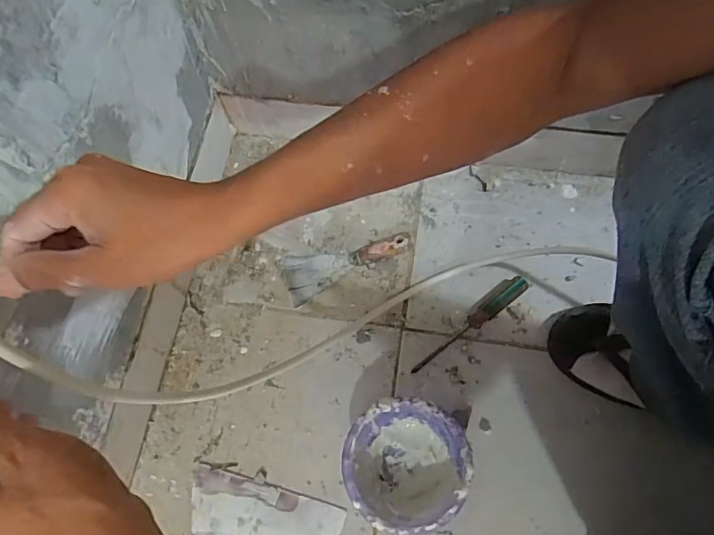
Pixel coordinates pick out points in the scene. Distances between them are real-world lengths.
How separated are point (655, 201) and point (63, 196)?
308mm

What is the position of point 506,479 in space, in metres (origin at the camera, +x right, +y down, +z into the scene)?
(0.163, 0.232, 0.545)

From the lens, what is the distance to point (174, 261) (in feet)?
0.943

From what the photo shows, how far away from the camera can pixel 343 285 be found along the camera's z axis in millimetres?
648

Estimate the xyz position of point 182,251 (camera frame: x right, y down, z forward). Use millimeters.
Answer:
(-100, -9, 285)

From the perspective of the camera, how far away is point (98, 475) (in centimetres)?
25.8

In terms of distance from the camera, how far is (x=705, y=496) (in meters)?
0.501

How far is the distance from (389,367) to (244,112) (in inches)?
15.75

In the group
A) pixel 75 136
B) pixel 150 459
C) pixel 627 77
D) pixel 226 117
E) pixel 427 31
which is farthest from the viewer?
pixel 226 117

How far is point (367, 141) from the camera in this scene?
12.06 inches

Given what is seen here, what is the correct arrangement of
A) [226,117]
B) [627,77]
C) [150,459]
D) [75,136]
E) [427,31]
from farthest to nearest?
1. [226,117]
2. [150,459]
3. [427,31]
4. [75,136]
5. [627,77]

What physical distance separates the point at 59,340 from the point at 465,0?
47.9cm

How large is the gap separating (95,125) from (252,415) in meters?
0.355

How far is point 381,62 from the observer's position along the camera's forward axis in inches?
22.20

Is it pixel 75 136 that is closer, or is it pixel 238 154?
pixel 75 136

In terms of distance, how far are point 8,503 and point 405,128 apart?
289mm

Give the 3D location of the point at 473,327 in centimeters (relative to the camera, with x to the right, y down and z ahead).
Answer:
(14.2, 7.4, 61.1)

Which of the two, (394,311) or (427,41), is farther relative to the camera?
(394,311)

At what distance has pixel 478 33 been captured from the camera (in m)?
0.319

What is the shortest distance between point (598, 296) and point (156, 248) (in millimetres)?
535

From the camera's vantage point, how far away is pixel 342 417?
585 millimetres

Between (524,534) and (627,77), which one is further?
(524,534)

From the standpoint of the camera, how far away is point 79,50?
388mm
